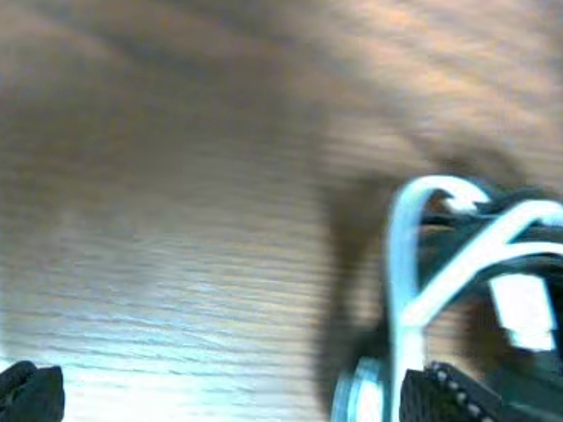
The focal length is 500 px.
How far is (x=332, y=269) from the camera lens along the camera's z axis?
0.555 ft

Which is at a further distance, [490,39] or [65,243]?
[490,39]

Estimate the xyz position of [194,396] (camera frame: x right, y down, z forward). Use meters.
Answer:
(-0.028, 0.059, 0.154)

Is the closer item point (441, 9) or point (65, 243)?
point (65, 243)

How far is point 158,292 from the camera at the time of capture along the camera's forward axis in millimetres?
149

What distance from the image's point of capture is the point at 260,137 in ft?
0.517

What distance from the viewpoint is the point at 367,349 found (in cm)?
17.6

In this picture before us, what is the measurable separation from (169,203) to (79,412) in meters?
0.068

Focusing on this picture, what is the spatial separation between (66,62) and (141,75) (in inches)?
0.83

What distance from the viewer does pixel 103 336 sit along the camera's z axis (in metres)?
0.143

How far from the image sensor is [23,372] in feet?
0.273

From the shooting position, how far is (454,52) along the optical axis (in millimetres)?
182

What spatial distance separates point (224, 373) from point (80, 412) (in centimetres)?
4.5

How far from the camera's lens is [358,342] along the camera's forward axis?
17.4cm

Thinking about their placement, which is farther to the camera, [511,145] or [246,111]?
[511,145]

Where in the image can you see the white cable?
[407, 284]

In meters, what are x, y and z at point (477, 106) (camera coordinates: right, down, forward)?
(0.070, -0.038, 0.187)

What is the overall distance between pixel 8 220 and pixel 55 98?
37 mm
